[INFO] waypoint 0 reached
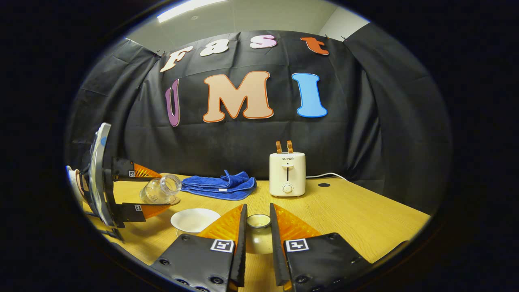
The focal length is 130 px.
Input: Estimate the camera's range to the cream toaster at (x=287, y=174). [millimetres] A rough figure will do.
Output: 413 millimeters
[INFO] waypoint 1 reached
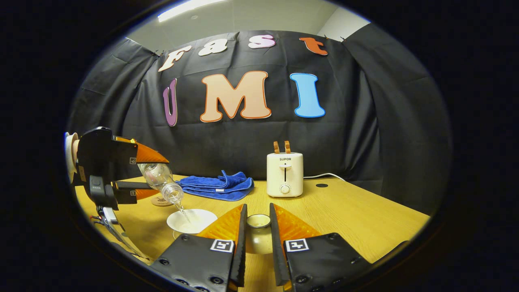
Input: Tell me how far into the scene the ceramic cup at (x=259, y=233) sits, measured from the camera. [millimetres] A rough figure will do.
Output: 99 millimeters
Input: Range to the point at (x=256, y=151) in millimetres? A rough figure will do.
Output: 672 millimeters
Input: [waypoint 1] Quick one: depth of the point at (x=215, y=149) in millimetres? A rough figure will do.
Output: 688 millimeters
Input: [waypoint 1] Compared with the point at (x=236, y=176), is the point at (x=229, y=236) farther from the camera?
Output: No
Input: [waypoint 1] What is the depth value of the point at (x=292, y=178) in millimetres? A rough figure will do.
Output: 407 millimeters
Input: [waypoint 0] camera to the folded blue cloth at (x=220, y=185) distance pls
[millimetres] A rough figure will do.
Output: 504 millimeters
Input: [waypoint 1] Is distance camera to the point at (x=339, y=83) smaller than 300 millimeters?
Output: No
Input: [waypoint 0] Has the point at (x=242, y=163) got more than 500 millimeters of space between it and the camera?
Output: Yes
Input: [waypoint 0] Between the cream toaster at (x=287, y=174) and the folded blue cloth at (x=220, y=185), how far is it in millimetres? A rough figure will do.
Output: 279 millimeters
